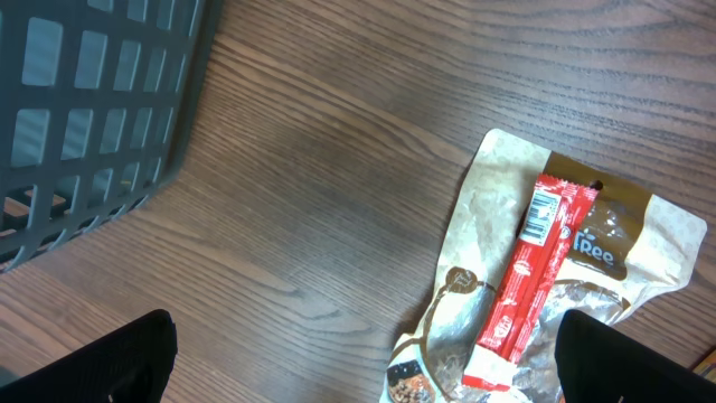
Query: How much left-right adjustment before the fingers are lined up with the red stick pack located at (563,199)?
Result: 12.2cm to the right
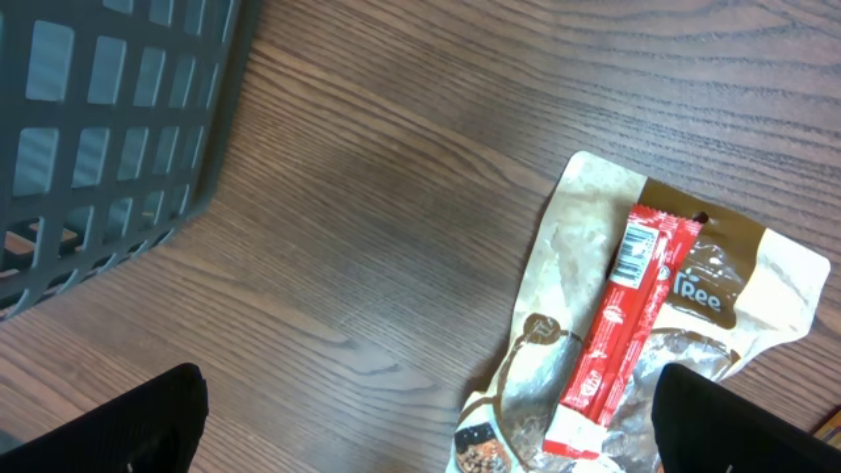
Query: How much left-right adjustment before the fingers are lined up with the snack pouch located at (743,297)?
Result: 17.6cm to the right
